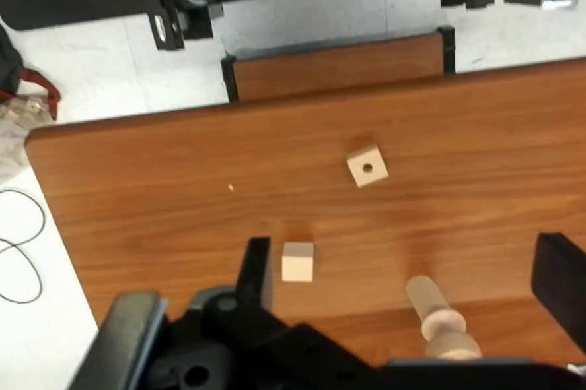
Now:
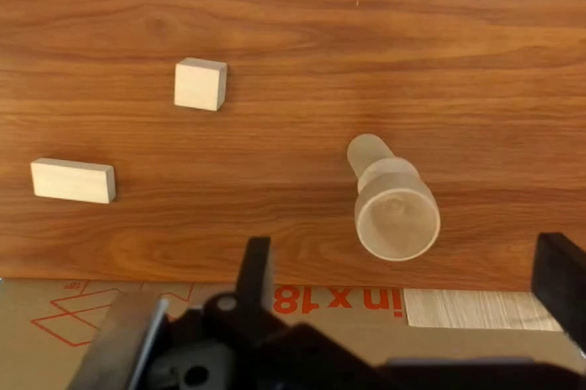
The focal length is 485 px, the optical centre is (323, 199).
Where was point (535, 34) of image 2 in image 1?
[534, 202]
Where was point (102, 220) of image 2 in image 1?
hidden
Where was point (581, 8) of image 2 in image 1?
[565, 183]
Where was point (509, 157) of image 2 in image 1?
[525, 279]
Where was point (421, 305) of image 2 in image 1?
hidden
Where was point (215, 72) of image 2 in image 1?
[310, 259]
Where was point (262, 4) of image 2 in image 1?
[336, 204]
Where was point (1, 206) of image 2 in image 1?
hidden
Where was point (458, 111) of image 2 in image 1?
[484, 254]
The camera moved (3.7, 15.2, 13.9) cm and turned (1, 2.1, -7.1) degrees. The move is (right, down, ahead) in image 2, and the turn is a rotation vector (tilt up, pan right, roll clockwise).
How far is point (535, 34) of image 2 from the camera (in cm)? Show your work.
In image 1: (534, 202)
Lens distortion: small
Without the rotation = (534, 202) rotated by (-1, -2.1, 7.1) degrees = (511, 235)
Shift in y = 235 - 34 = 201 px
Pixels from centre = 235 - 199 = 36 px
Depth = (focal length * move down - pixels from centre * move ahead) / shift = (485 * 15.2 - 36 * 13.9) / 201 = (7372 - 500.4) / 201 = 6871.6 / 201 = 34.2 cm
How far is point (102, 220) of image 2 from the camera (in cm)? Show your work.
In image 1: hidden, so can't triangulate
Depth by eye: about 42.3 cm
